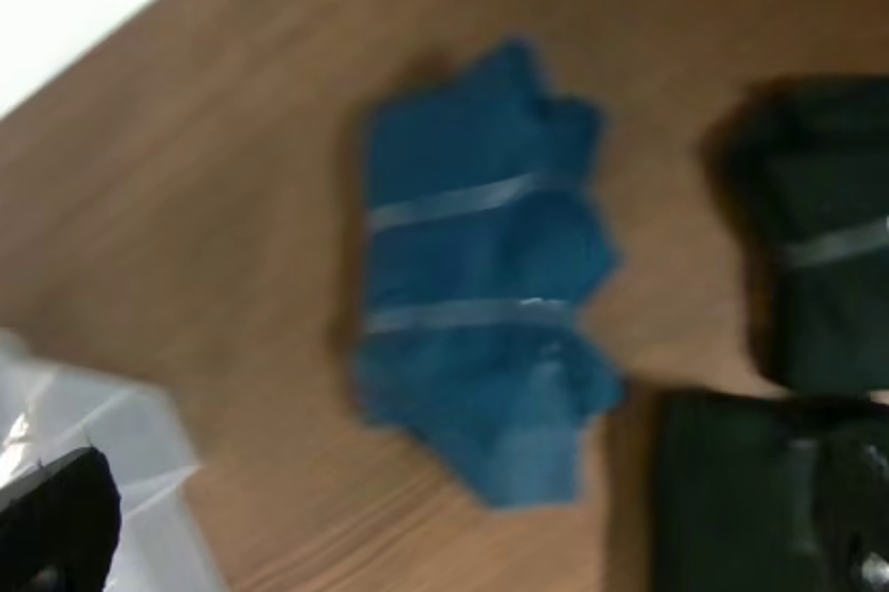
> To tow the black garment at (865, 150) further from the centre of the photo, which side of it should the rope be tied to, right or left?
Right.
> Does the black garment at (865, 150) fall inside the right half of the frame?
Yes.
